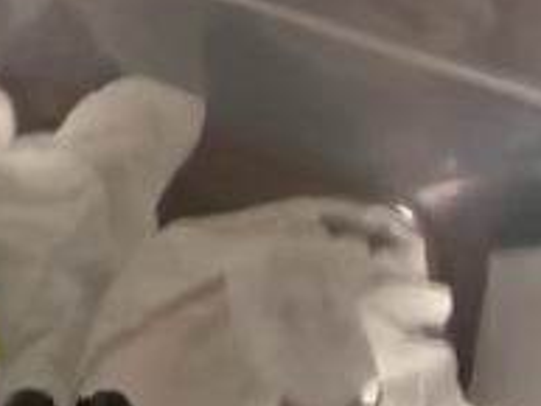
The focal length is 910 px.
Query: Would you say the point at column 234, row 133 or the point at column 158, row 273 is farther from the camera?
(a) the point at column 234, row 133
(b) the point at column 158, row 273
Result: (a) the point at column 234, row 133
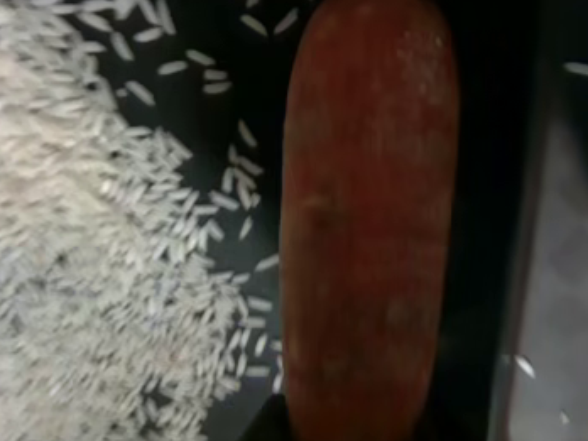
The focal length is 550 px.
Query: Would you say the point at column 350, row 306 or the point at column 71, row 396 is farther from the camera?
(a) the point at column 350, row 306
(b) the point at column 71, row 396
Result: (b) the point at column 71, row 396
